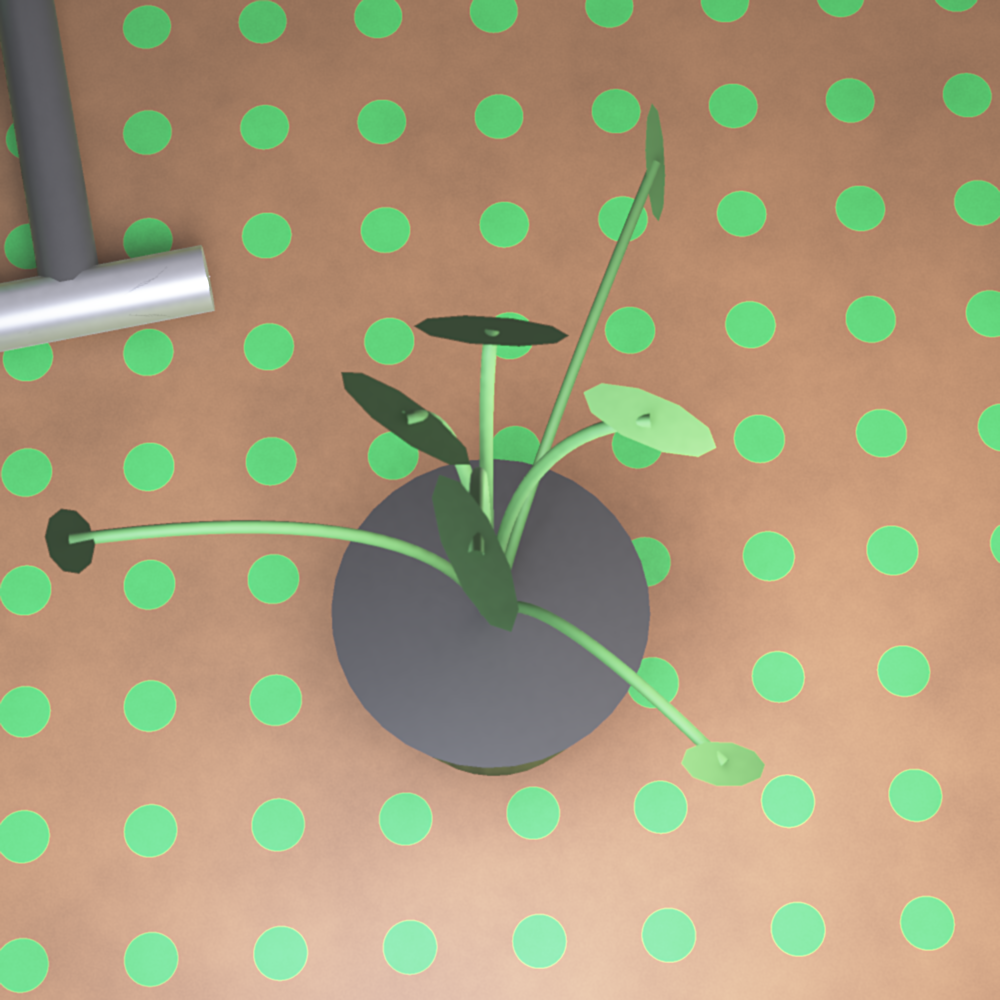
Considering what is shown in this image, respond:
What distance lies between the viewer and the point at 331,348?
1.04 metres

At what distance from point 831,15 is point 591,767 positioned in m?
0.34

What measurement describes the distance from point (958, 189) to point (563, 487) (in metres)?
0.25

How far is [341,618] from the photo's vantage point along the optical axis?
0.91 meters

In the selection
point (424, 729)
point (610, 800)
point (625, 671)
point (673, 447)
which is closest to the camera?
point (673, 447)

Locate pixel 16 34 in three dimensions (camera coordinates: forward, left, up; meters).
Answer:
(1.060, 0.200, 0.192)

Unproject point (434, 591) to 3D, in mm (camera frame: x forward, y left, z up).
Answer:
(908, 23, -32)

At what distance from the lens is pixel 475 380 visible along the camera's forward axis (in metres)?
1.04

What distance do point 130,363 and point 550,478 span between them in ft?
0.70

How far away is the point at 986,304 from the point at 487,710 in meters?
0.30

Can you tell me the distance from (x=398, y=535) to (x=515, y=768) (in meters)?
0.09

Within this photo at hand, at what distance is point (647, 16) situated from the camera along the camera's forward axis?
1087 mm

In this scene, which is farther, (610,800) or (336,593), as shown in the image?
(610,800)

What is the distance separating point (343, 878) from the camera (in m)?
0.98

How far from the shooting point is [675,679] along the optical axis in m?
1.00

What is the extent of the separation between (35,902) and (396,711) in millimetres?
182

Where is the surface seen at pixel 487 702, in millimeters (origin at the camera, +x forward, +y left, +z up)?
(896, 4, -71)

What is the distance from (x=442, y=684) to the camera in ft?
2.95

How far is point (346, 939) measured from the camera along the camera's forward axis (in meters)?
0.97

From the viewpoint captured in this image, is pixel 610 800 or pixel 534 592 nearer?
pixel 534 592

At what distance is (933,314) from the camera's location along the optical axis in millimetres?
1046

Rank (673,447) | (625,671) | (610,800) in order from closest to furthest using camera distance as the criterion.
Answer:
(673,447)
(625,671)
(610,800)
